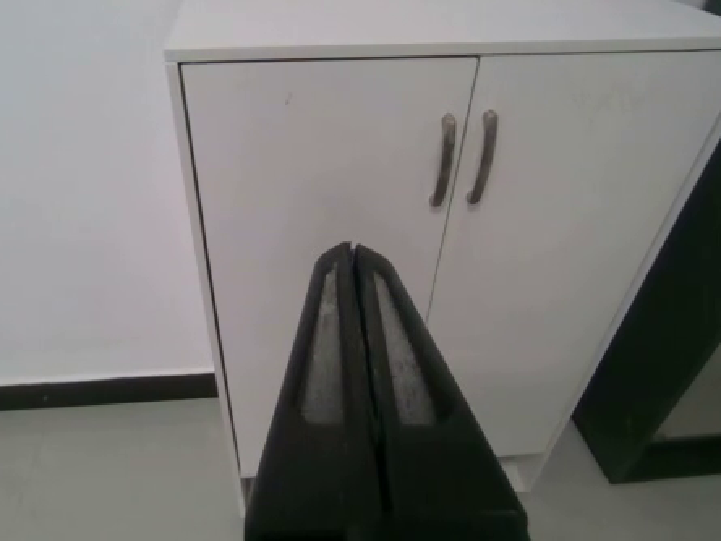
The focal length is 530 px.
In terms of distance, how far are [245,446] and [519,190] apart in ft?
1.53

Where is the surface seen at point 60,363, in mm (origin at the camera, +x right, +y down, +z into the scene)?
(-539, 167, 898)

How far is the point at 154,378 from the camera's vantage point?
3.105 ft

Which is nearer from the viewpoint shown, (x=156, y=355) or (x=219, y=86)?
(x=219, y=86)

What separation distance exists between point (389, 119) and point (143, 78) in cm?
36.6

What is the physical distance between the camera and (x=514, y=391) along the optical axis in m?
0.73

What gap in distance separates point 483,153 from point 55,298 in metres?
0.70

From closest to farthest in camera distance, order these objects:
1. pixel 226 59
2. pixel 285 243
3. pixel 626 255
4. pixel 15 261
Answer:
pixel 226 59, pixel 285 243, pixel 626 255, pixel 15 261

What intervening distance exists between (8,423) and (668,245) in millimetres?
1132

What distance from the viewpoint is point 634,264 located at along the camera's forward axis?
61.2 centimetres

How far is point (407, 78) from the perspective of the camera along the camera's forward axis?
43.0cm

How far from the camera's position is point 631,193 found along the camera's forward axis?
0.55m

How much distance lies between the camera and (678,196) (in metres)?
0.56

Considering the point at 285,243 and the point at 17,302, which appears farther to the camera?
the point at 17,302

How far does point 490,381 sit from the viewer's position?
70.4 cm

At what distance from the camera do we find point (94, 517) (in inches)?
31.99

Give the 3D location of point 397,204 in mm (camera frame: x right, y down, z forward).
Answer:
(33, -61, 502)

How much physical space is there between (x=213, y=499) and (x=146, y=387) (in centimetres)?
24.5

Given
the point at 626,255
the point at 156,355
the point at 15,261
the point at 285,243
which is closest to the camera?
the point at 285,243

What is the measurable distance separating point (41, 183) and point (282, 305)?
0.42m

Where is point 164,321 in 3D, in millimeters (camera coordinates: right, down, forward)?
(-338, 87, 880)

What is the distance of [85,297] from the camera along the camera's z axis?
0.82 metres
